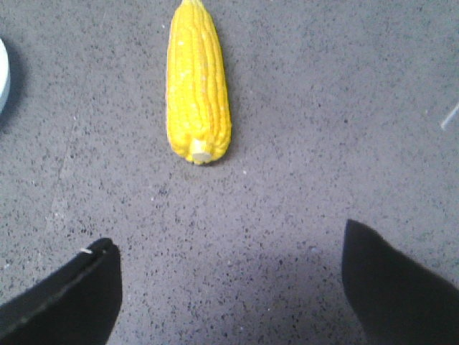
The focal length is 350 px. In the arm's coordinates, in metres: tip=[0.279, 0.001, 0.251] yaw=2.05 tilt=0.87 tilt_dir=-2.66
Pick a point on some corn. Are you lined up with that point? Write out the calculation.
Corn: pixel (198, 126)
Where the gripper would land, going straight down: (239, 315)
Gap right in the picture ≈ -0.025 m
Gap up in the picture ≈ 0.120 m
Picture right, in the arm's axes = (cos(yaw), sin(yaw)) = (cos(2.05), sin(2.05)) = (-0.461, 0.887)
Picture up, in the arm's axes = (-sin(yaw), cos(yaw)) = (-0.887, -0.461)
Move = gap right × picture right + gap up × picture up = -0.025 × (-0.461, 0.887) + 0.120 × (-0.887, -0.461) = (-0.095, -0.077) m
Target = tip + move = (0.279, 0.001) + (-0.095, -0.077) = (0.184, -0.076) m
Distance to move = √((-0.095)² + (-0.077)²) = 0.122 m
Lined up (within 0.02 m)? 0.122 ≥ 0.02, so no
